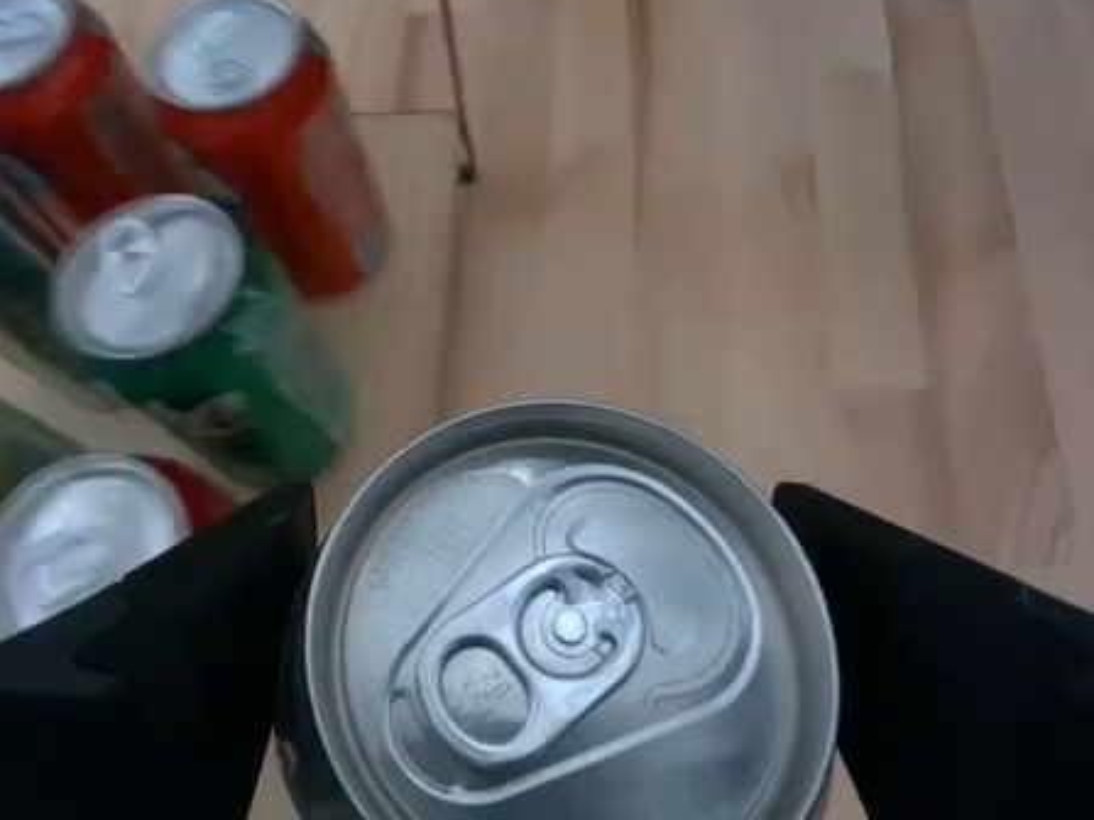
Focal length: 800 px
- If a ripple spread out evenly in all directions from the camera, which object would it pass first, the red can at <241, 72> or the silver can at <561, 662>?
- The silver can
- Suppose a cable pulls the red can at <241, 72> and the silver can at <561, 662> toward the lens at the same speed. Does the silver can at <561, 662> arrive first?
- Yes
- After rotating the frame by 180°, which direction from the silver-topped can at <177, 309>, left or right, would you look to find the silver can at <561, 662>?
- Left
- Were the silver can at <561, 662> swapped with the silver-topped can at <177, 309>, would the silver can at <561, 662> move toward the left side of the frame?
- Yes
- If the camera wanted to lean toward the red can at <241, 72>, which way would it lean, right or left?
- Left
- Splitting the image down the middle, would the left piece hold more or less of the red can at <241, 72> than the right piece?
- More
